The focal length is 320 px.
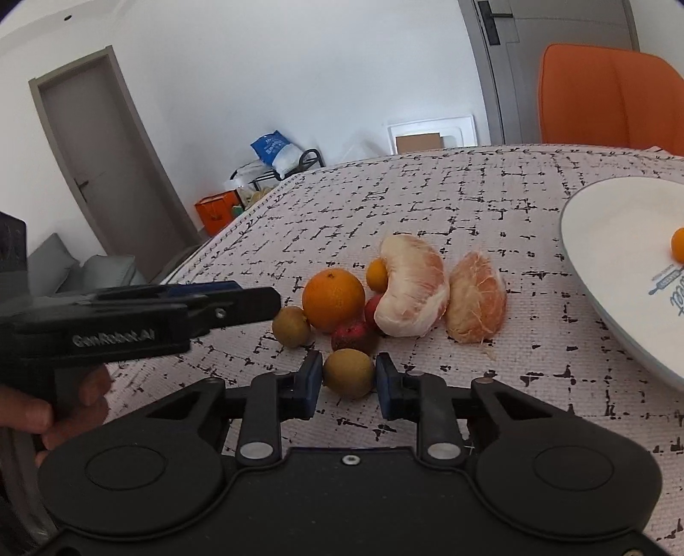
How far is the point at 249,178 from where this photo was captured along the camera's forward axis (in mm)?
1985

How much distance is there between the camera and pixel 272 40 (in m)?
1.429

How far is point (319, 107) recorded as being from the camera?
65.13 inches

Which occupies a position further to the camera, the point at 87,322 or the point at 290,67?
the point at 290,67

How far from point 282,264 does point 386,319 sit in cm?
15.6

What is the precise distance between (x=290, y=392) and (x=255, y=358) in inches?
4.90

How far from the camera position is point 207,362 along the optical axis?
0.219 metres

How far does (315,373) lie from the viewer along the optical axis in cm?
11.3

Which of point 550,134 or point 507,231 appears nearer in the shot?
point 507,231

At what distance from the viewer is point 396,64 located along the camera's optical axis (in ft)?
4.372

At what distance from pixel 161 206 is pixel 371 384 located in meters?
2.807

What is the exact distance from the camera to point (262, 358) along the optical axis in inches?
8.15

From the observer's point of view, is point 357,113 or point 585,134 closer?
point 585,134

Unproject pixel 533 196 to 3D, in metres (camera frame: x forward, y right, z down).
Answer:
(0.252, 0.168, -0.078)

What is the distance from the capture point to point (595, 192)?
6.90 inches

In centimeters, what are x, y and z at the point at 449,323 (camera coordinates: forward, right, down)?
(17.4, 5.6, 2.4)

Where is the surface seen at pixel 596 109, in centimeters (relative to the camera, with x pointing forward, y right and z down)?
(42.9, 49.8, -35.0)

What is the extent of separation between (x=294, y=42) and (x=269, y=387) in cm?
193.5

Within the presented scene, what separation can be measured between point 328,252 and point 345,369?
155mm

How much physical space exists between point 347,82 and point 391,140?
0.414 m

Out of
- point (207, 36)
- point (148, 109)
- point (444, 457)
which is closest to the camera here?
point (444, 457)

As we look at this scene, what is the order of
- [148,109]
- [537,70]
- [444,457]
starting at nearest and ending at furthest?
[444,457] < [537,70] < [148,109]

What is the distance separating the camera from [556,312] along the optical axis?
0.514 feet
